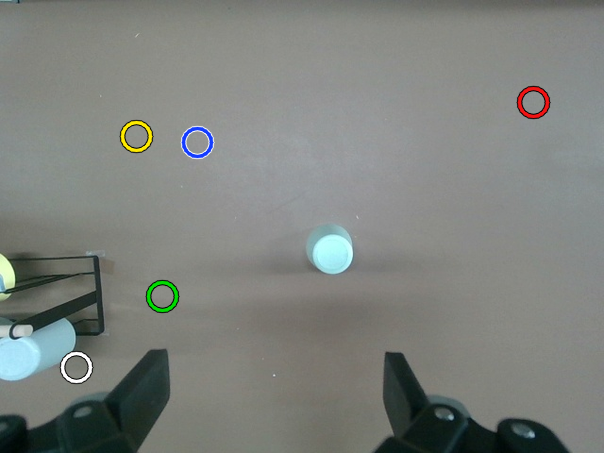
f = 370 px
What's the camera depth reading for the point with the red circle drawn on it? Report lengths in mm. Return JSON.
{"value_mm": 575}
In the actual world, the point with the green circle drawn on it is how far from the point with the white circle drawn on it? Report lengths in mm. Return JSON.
{"value_mm": 193}
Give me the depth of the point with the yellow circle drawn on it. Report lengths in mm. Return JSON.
{"value_mm": 580}
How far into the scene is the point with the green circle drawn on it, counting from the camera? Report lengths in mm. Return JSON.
{"value_mm": 599}
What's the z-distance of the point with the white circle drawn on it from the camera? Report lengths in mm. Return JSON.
{"value_mm": 608}
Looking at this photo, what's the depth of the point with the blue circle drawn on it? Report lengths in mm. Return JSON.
{"value_mm": 581}
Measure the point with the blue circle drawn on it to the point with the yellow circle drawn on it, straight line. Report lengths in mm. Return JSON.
{"value_mm": 99}
